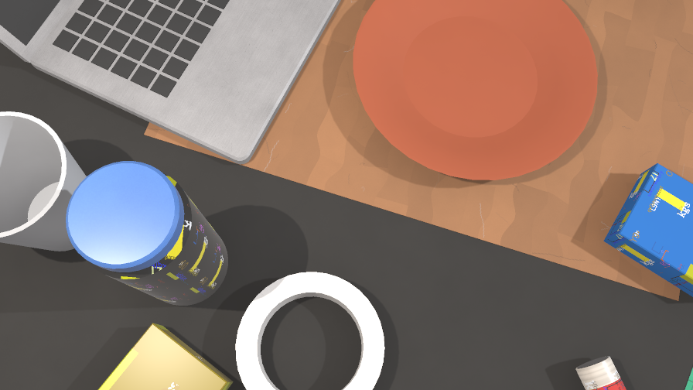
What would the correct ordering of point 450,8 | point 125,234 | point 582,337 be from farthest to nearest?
point 450,8 → point 582,337 → point 125,234

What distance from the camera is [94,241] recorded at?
30.2cm

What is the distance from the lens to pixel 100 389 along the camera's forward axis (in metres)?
0.397

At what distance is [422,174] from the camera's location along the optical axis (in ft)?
1.575

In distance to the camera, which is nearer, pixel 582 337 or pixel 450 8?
pixel 582 337

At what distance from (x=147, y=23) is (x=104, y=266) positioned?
27.5 centimetres

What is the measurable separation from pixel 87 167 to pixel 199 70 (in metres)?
0.121

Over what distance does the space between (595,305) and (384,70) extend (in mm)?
255

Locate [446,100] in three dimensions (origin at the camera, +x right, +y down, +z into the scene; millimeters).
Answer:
(86, -80, 496)

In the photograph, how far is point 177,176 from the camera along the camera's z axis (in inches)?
18.65

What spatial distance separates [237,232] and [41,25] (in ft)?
0.793

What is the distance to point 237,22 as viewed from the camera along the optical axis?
0.503m

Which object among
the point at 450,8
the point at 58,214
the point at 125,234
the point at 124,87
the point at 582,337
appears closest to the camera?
the point at 125,234

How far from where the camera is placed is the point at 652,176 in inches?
17.98

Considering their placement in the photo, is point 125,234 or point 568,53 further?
point 568,53

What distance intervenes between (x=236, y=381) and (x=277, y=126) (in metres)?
0.205

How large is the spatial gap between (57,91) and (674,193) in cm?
50.9

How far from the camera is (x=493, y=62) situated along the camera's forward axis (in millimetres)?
509

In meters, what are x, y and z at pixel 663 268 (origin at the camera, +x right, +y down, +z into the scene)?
(0.244, 0.057, 0.447)

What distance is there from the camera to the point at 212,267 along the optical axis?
15.65 inches

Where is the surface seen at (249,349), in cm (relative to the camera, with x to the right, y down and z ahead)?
(-6.9, 10.9, 41.2)

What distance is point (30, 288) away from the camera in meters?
0.443

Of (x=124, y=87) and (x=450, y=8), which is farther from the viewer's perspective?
(x=450, y=8)
